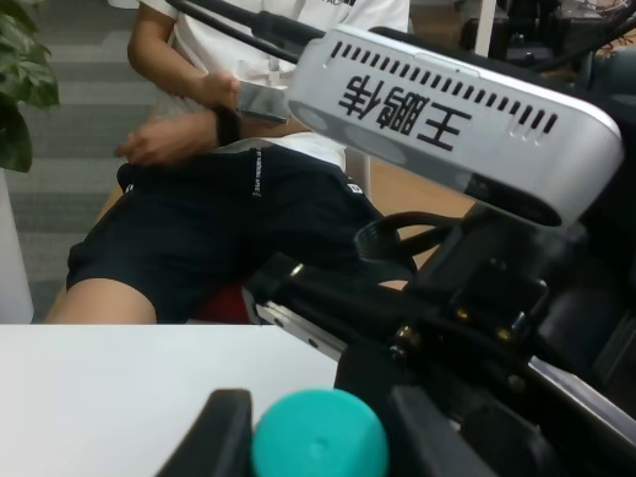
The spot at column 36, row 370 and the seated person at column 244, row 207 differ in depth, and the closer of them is the spot at column 36, row 370.
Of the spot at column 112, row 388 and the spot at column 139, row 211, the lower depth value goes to the spot at column 112, row 388.
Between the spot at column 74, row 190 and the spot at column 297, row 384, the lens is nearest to the spot at column 297, row 384.
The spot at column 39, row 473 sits 54.9 centimetres from the camera.
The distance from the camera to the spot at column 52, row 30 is 392.5 centimetres.
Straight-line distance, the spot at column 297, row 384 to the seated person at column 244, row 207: 59.9 centimetres.
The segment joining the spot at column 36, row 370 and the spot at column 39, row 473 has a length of 12.1 centimetres.
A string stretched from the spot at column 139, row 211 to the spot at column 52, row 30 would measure 318.8 centimetres.
